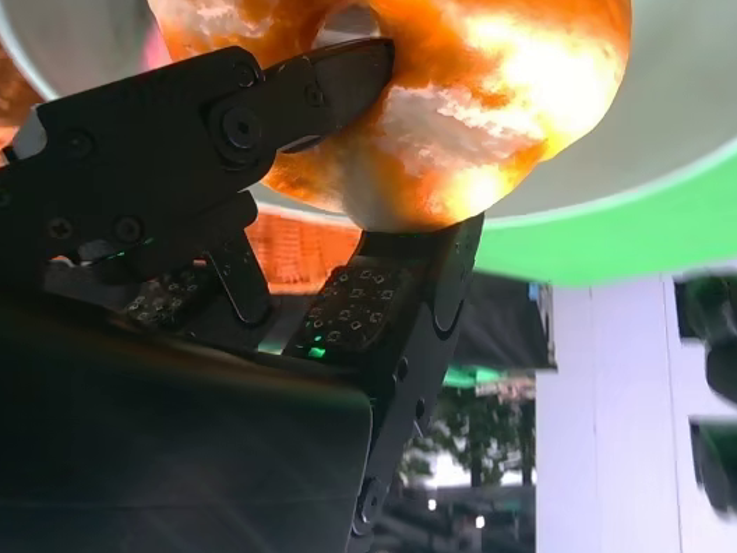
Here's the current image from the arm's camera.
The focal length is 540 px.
The camera's distance to the surface at <718, 545> comes out to 1.87m.
The z-distance from the camera to the surface at <605, 377> is 2.31m.
The camera sees the surface at <713, 328> at a depth of 0.22m.
As the crow flies, the surface at <718, 545> to the surface at <452, 448> is 2.49m.
